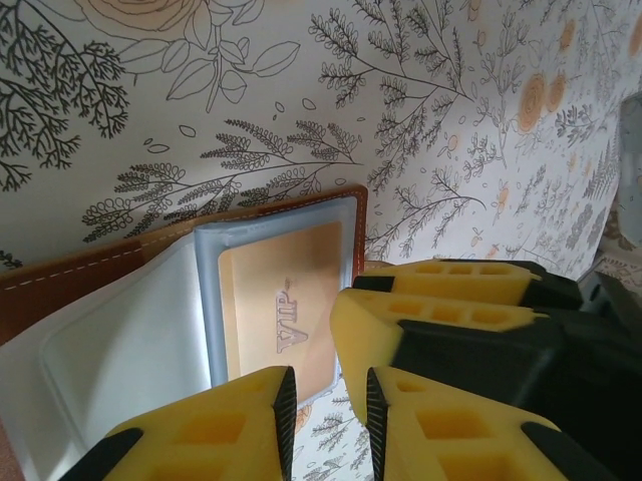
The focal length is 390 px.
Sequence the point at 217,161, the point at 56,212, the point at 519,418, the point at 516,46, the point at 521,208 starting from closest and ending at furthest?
1. the point at 519,418
2. the point at 56,212
3. the point at 217,161
4. the point at 516,46
5. the point at 521,208

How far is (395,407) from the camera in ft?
0.229

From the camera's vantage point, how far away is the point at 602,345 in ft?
0.292

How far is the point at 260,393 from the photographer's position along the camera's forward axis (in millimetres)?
76

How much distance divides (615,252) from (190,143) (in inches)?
27.65

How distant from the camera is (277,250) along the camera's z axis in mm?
145

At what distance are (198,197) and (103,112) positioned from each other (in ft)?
0.119

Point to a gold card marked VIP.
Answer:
(282, 302)

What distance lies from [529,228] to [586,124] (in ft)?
0.381

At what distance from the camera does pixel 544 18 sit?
0.242 m

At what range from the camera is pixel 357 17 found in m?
0.147

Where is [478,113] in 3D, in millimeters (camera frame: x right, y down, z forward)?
(90, -75, 227)

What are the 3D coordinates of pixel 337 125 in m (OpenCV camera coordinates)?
(0.005, -0.047, 0.158)

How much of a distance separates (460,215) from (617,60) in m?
0.261

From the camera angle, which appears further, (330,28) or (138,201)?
(330,28)

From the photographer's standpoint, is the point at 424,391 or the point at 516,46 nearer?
the point at 424,391

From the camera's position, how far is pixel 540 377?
90mm

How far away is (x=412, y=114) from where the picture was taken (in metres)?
0.187
